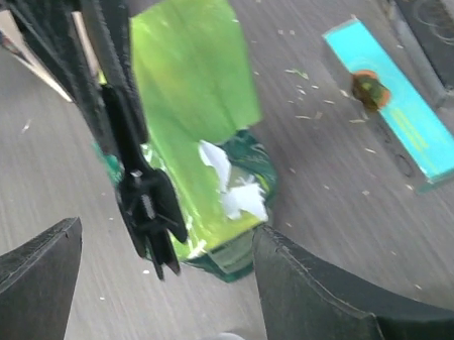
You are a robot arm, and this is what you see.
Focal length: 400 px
| fingertips to the teal box @ [426, 152] | 32 cm |
